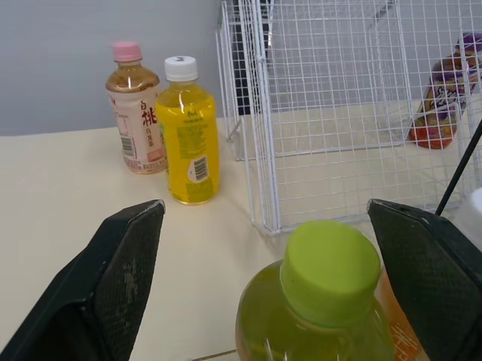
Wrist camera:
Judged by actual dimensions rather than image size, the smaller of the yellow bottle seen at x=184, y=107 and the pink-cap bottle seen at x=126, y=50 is the pink-cap bottle.
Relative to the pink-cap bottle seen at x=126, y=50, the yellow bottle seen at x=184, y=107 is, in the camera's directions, 73 millimeters right, 72 millimeters down and 39 millimeters back.
